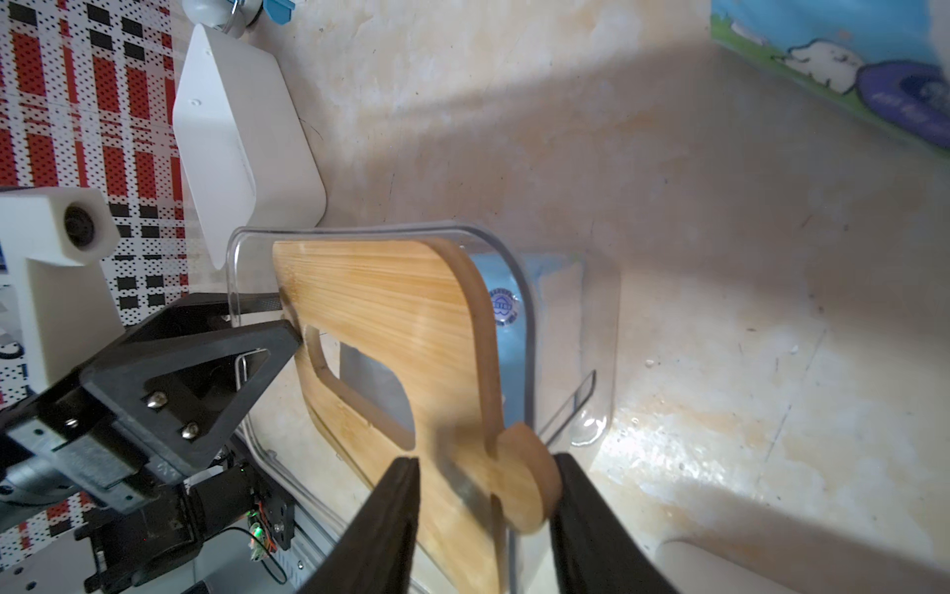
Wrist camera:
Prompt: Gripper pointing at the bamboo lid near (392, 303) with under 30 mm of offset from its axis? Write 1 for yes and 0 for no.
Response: 0

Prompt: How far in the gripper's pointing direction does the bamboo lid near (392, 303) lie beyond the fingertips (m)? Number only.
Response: 0.025

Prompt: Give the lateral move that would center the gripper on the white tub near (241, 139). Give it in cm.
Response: left: 19.1

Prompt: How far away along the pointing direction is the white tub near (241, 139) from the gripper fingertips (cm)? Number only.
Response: 22.2

